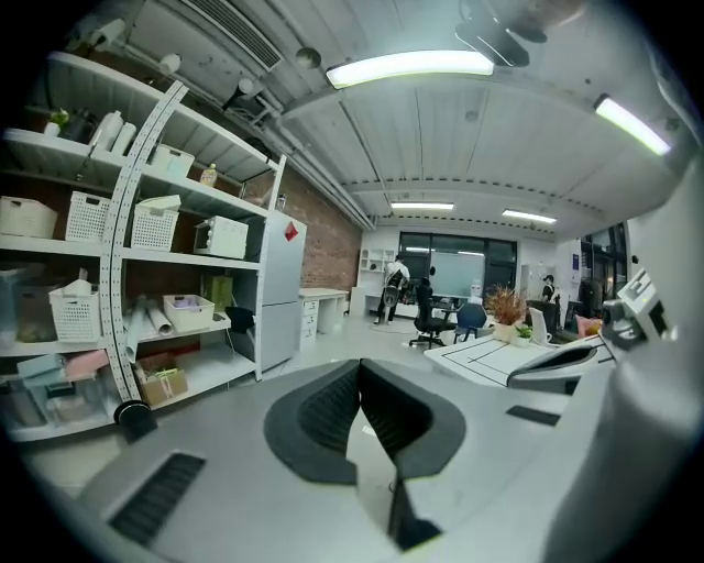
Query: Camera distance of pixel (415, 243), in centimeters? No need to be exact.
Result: Its depth is about 451cm.
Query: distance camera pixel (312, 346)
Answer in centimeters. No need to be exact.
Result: Pixel (312, 346) sits about 206cm away.
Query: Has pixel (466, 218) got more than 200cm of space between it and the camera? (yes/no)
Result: yes
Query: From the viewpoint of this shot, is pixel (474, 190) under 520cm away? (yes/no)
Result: yes
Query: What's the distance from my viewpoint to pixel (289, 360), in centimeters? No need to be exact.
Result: I'd say 164cm.
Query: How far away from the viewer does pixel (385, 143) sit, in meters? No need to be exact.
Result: Its depth is about 1.83m.
